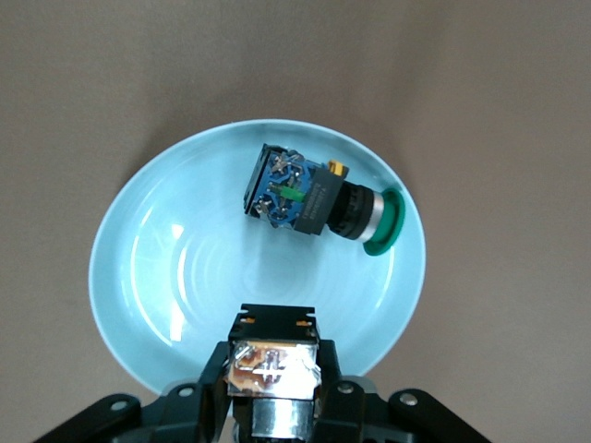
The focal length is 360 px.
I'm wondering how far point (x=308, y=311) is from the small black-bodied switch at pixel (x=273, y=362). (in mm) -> It's about 33 mm.
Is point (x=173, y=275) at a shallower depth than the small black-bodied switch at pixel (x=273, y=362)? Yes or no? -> no
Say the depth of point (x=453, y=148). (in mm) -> Close to 209 mm.
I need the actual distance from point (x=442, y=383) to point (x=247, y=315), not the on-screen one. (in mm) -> Roughly 210 mm in a straight line.
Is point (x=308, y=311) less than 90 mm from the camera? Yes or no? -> no
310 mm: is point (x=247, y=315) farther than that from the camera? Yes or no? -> no
